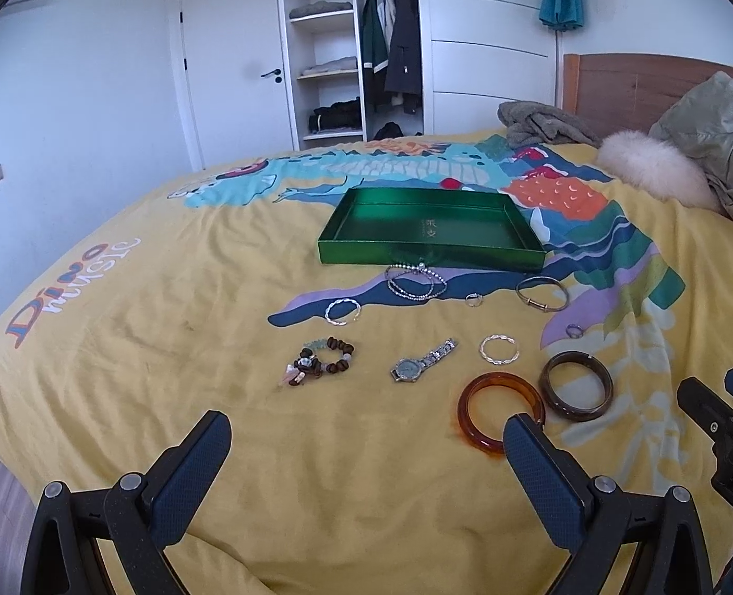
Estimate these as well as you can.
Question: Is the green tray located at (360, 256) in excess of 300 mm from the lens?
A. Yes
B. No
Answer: A.

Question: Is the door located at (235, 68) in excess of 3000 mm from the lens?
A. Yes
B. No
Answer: B.

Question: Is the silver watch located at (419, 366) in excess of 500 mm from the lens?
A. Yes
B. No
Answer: B.

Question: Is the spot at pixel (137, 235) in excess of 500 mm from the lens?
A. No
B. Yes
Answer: B.

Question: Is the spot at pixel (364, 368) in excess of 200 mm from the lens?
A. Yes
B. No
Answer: A.

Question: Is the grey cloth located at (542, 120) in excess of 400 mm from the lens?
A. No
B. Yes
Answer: B.

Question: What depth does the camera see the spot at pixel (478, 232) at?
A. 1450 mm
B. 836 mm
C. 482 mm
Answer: C.

